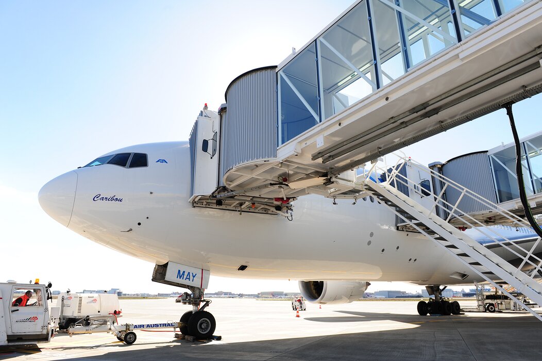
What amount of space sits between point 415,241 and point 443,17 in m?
8.17

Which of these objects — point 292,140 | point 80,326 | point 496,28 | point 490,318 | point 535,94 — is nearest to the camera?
point 496,28

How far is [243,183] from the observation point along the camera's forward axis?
6.73 meters

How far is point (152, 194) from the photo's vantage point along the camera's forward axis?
7.20 metres

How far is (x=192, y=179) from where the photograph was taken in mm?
7516

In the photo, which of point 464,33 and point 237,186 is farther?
point 237,186

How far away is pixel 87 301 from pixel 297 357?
6.45m

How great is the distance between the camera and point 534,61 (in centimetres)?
352

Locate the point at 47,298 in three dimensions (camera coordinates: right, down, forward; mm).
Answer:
(-4841, 2546, 7852)

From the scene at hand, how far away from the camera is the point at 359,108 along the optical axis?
14.7ft

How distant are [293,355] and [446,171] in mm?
8489

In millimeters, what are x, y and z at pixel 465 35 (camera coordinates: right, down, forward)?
(1933, -1437, 3609)

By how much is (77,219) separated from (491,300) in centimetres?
2741

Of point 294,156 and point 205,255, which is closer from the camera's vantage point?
point 294,156

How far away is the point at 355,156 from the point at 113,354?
218 inches

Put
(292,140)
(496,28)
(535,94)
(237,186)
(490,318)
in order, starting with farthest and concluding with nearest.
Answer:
1. (490,318)
2. (237,186)
3. (292,140)
4. (535,94)
5. (496,28)

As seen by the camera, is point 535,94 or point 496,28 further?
point 535,94

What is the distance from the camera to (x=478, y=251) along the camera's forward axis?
648cm

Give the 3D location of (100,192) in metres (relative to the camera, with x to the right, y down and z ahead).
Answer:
(-3.24, 0.23, 6.89)

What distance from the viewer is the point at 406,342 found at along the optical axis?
8.14 m

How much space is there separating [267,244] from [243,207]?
102 cm

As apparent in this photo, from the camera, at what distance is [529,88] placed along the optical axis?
12.7 ft

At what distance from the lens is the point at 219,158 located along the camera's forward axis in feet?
23.3
